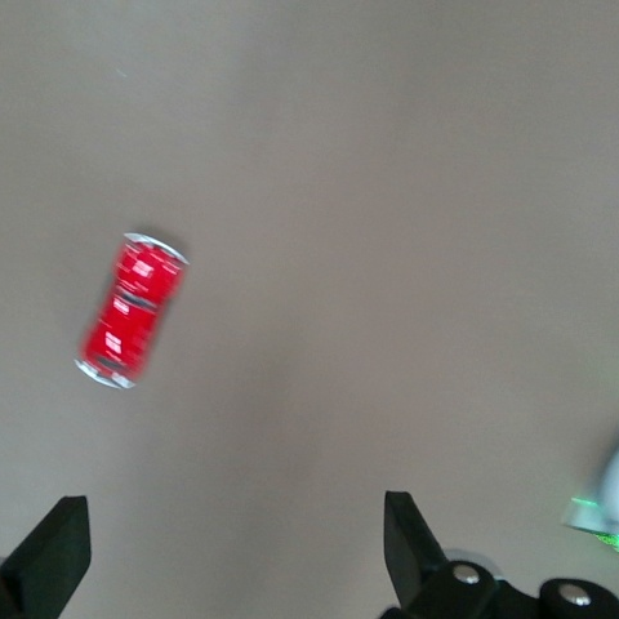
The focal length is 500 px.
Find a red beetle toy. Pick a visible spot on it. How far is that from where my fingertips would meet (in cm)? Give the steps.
Where the fingertips would meet: pixel (239, 504), depth: about 16.4 cm
Red beetle toy: pixel (151, 267), depth: about 36.7 cm
Ahead = object depth - fingertip depth = 36.7 - 16.4 = 20.3 cm
Right of the fingertips: about -7.7 cm
Down from the fingertips: about -9.7 cm
Straight-line distance = sqrt(ahead^2 + right^2 + down^2) = sqrt(20.3^2 + (-7.7)^2 + (-9.7)^2) = 23.8 cm
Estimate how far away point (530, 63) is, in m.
0.40
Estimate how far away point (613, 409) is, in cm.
51.0
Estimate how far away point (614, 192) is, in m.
0.45
